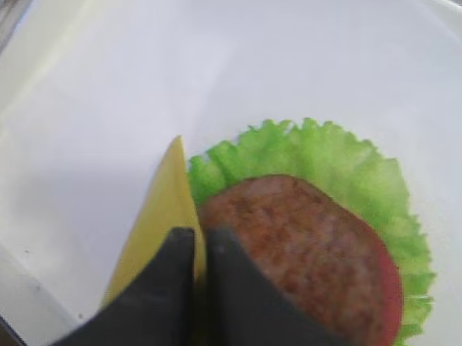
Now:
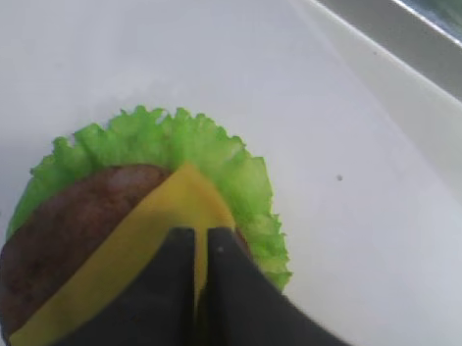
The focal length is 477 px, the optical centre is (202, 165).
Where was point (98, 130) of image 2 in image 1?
[229, 147]
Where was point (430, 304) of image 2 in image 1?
out of view
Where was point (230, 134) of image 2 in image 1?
[359, 139]
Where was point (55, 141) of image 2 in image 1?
[191, 160]
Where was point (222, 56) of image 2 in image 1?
[341, 63]
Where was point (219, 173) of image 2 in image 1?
[350, 178]
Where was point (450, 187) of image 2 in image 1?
out of view
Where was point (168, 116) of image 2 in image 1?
[295, 126]
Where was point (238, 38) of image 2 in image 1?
[357, 44]
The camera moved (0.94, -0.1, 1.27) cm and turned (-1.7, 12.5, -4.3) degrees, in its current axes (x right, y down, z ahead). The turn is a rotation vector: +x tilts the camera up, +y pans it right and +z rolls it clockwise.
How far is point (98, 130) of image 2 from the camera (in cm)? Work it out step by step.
Match in image 1: (229, 147)
Lens distortion: small
With the camera's turn undone = (229, 147) rotated by (1.7, -12.5, 4.3) degrees = (126, 131)
Disparity in x = 126 - 98 = 28 px
Pixels from centre = 126 - 202 = -76 px
Depth = (focal length * move right - pixels from centre * move ahead) / disparity = (477 * 0.94 - (-76) * 1.27) / 28 = (448.38 - (-96.52)) / 28 = 544.9 / 28 = 19.5 cm
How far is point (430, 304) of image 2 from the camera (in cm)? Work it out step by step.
Match in image 1: out of view, so can't triangulate
Depth: about 19.4 cm
